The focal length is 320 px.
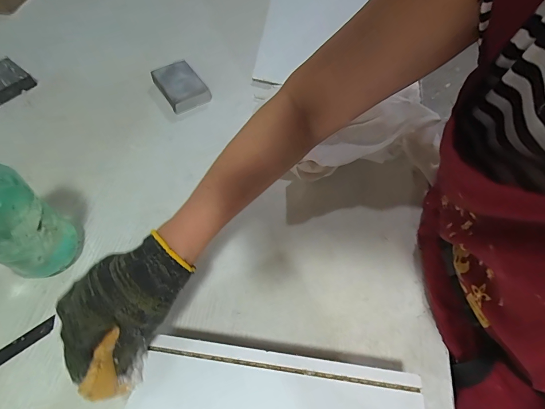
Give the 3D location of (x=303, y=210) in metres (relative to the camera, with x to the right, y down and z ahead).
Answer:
(0.045, 0.009, 0.486)

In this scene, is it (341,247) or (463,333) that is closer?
(463,333)

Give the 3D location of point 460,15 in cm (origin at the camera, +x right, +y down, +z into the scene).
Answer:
(12.6, -12.7, 22.2)

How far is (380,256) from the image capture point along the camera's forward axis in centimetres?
45.1

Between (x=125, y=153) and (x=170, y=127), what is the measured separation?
0.09 meters

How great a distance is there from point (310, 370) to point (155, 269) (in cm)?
18.2

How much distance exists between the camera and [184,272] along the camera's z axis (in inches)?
11.80

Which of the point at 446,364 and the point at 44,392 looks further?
the point at 446,364

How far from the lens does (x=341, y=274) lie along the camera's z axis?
0.43 m

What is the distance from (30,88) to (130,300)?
1.750 ft

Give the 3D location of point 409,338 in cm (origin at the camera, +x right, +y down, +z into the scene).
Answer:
(16.7, 16.3, 40.1)

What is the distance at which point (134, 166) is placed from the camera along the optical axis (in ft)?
1.64

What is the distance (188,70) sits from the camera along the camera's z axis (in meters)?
0.60

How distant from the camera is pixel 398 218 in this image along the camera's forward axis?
48.0cm

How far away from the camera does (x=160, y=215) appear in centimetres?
47.2

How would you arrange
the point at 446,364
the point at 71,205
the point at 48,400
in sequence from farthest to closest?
the point at 71,205
the point at 446,364
the point at 48,400

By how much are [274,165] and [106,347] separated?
0.780 feet

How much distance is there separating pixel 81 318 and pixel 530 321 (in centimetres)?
33.6

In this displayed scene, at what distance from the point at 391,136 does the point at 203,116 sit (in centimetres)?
32.0

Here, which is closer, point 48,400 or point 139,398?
point 139,398

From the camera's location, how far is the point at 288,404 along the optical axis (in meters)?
0.31

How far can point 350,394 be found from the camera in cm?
31.5

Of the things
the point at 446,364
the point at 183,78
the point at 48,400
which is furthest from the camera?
the point at 183,78
